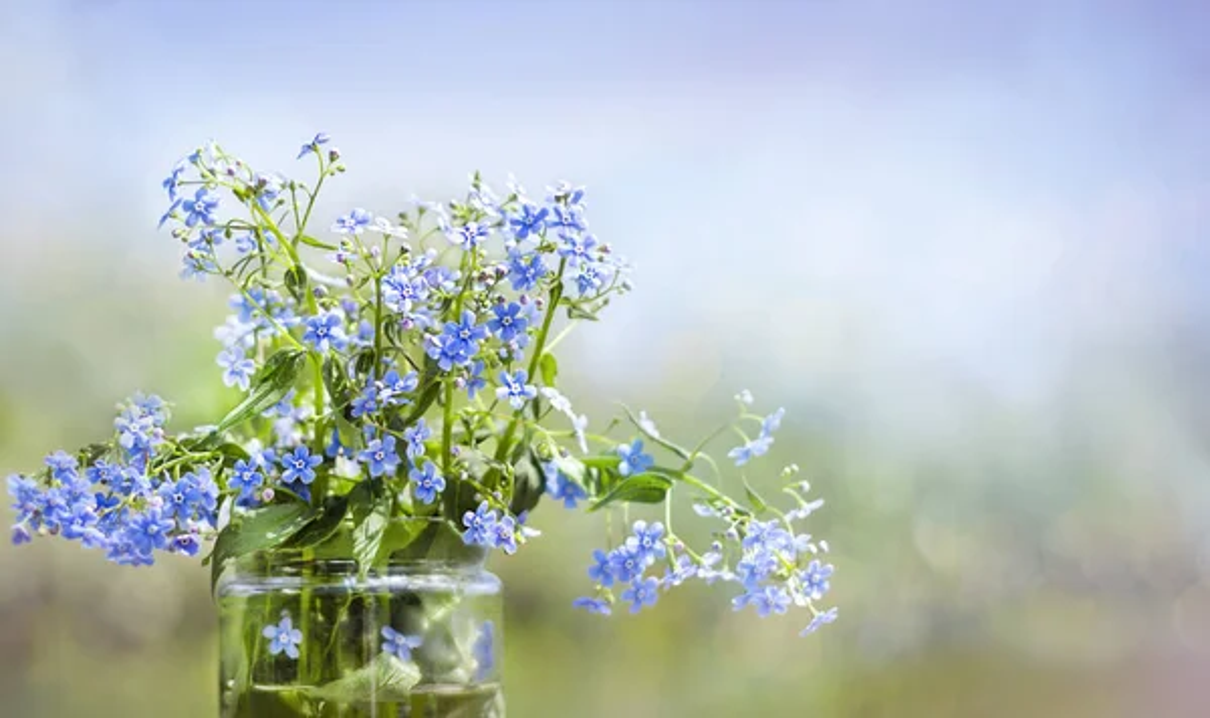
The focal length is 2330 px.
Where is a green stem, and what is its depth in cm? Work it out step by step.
Location: (535, 357)
Endpoints: (501, 460), (565, 261)
Span in pixels = sqrt((565 - 501)^2 + (460 - 261)^2) = 209 px
Actual span ≈ 4.3 cm
Distance from the camera = focal length * actual span / span in pixels = 2330 * 4.3 / 209 = 47.9 cm
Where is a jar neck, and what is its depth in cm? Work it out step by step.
Location: (351, 565)
Endpoints: (234, 565), (482, 565)
Span in pixels = 482 - 234 = 248 px
Actual span ≈ 5.0 cm
Distance from the camera = focal length * actual span / span in pixels = 2330 * 5.0 / 248 = 47.0 cm
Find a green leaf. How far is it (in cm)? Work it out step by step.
Location: (370, 682)
Endpoints: (303, 694), (418, 674)
Span in pixels = sqrt((418 - 303)^2 + (694 - 674)^2) = 117 px
Actual span ≈ 2.3 cm
Distance from the camera = focal length * actual span / span in pixels = 2330 * 2.3 / 117 = 45.8 cm
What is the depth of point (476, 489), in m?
0.467
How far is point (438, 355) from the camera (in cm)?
45.2
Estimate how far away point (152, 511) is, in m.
0.447
